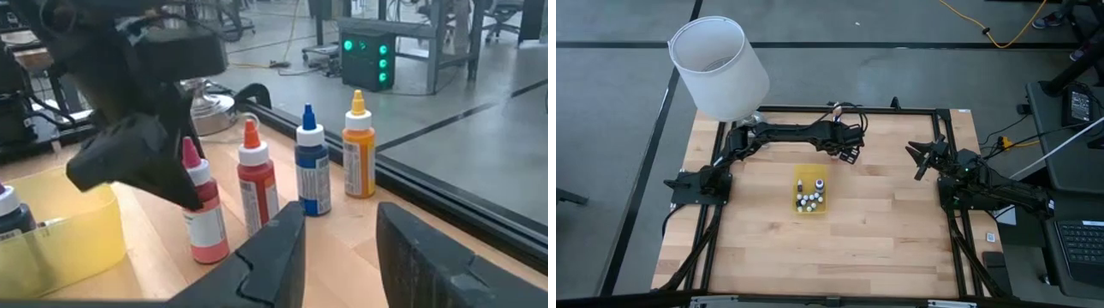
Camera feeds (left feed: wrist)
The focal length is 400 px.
- How wide does the hand have to open to take the orange-yellow bottle at column 358, row 160? (Unit: inches) Return JSON.
- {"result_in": 1.3}
- How wide does the hand have to open to take the blue bottle at column 315, row 166? (Unit: inches) Return JSON.
- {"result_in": 1.3}
- What would the blue bottle at column 315, row 166 measure tip to tip? (Unit: inches) Return JSON.
- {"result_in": 4.7}
- How much length does the orange-yellow bottle at column 358, row 160 have? (Unit: inches) Return JSON.
- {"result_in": 4.8}
- What depth does the camera see the orange-yellow bottle at column 358, row 160 at? (Unit: inches) Return JSON.
- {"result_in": 17.4}
- how far between the orange-yellow bottle at column 358, row 160 and the blue bottle at column 315, row 166
(Unit: inches) Return JSON.
- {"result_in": 2.4}
